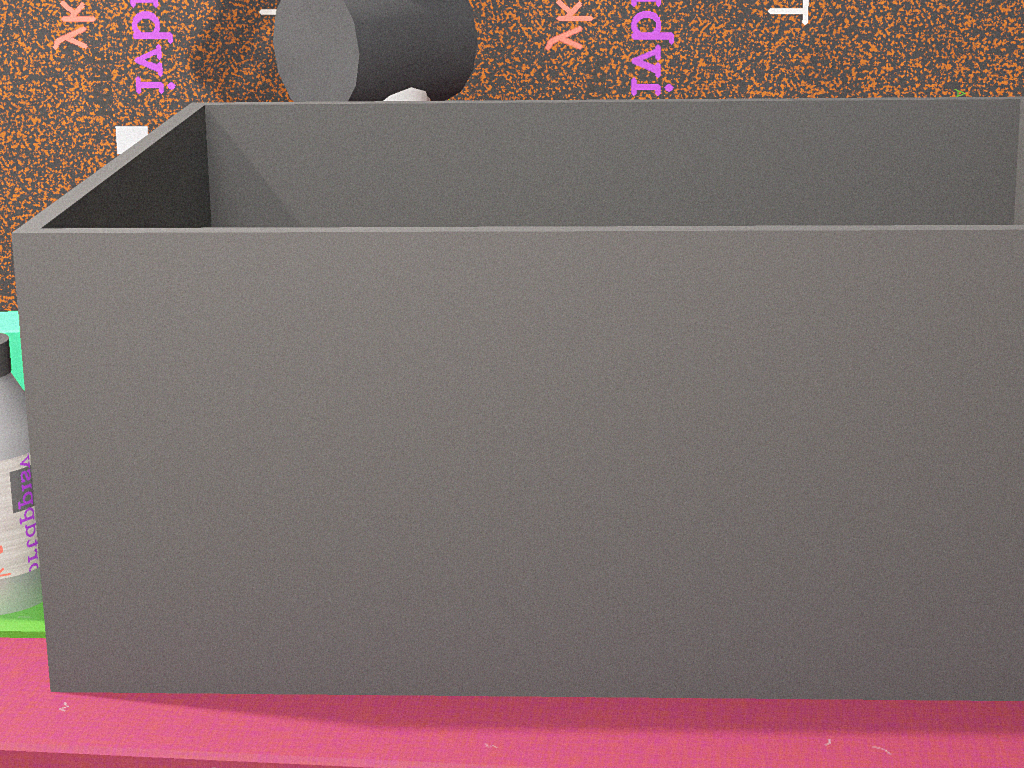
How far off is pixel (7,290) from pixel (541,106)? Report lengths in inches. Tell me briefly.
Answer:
Roughly 25.8 inches.
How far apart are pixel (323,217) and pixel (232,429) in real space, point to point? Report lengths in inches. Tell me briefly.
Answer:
Roughly 11.5 inches in a straight line.
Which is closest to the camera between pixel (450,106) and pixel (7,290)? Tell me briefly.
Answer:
Pixel (450,106), by the look of it.
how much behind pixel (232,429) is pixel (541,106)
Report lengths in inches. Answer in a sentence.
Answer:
Pixel (541,106) is 10.1 inches farther back.
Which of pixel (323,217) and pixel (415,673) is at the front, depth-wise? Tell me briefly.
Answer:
Should be pixel (415,673).
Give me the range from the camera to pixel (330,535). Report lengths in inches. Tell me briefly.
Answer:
28.3 inches from the camera.
